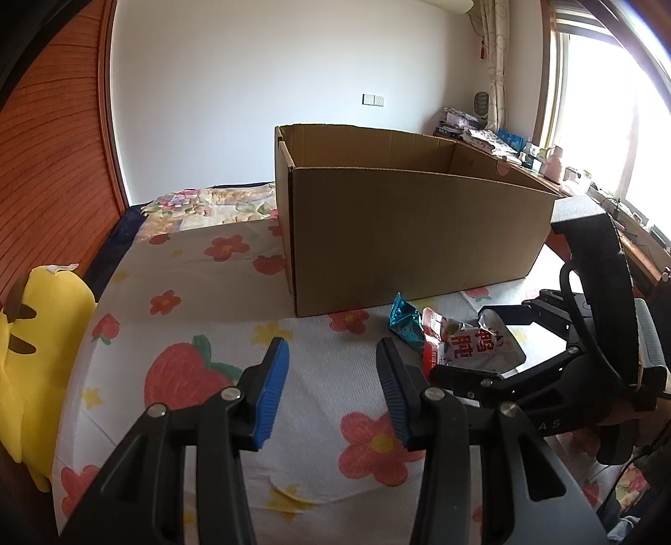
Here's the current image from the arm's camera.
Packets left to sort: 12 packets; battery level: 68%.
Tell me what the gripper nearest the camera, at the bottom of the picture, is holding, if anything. Nothing, its jaws are open and empty.
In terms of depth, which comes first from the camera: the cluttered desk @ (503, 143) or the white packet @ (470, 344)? The white packet
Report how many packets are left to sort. There are 12 packets left to sort.
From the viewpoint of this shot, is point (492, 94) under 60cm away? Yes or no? No
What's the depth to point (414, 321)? 18.9cm
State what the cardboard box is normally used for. It is normally used for storing or carrying things.
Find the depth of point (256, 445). 6.3cm
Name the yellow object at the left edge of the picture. It looks like a yellow plush toy or cushion.
